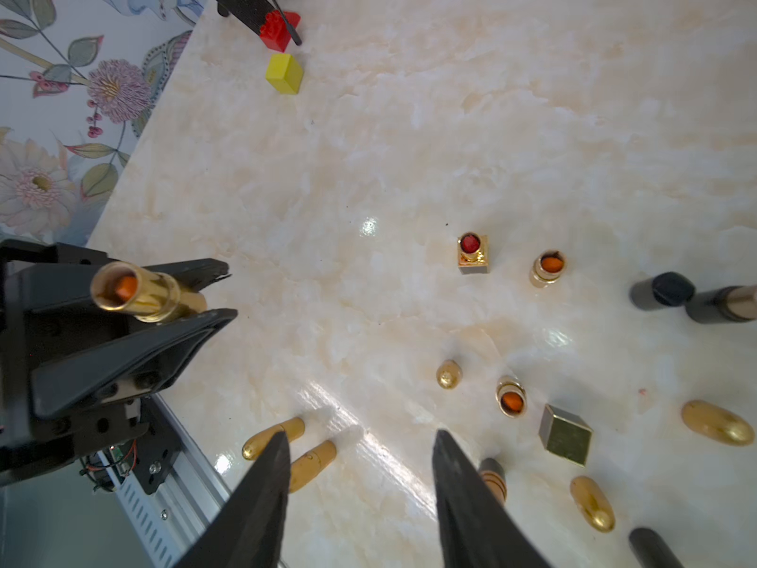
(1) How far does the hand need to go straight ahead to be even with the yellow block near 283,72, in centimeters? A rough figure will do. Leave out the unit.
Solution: 36
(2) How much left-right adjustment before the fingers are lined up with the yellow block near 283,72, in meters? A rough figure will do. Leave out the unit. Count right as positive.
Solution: -0.09
